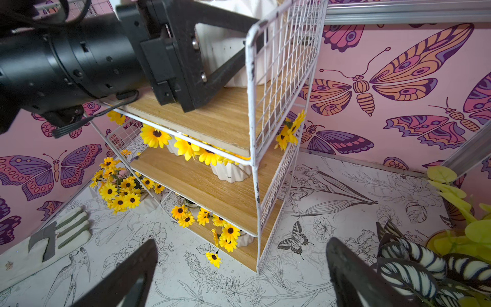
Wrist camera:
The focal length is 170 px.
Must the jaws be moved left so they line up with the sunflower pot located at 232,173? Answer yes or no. Yes.
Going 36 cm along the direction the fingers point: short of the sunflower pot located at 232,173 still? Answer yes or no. No.
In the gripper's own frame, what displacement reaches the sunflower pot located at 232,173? Left: 1.5 cm, down: 6.3 cm and forward: 16.6 cm.
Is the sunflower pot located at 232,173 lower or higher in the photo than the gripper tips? Higher.
